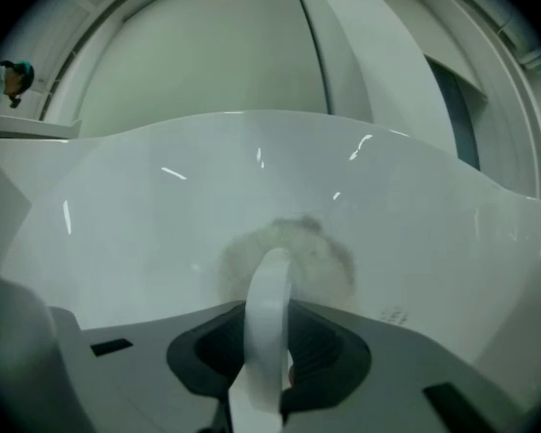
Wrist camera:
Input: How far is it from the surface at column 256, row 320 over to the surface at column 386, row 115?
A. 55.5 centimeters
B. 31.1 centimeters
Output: B.
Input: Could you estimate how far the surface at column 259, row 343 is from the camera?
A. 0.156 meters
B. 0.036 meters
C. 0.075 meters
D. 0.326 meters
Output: C.
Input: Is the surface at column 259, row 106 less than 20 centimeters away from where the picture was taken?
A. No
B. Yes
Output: A.
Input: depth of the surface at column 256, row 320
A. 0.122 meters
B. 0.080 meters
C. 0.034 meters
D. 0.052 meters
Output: B.
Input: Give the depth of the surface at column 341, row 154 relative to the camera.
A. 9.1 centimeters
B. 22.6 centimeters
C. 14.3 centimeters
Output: C.
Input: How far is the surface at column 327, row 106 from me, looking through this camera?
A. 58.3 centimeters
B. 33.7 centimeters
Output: B.
